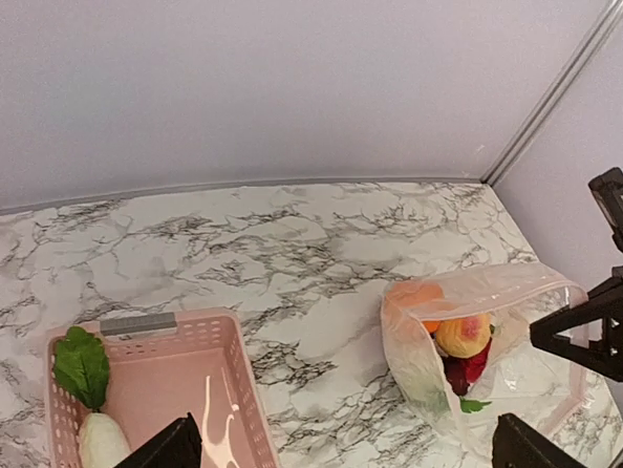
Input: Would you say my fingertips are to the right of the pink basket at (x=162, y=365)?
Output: Yes
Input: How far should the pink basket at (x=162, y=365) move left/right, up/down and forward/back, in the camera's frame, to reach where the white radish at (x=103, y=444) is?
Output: Left 1.8 centimetres; down 5.1 centimetres; back 11.1 centimetres
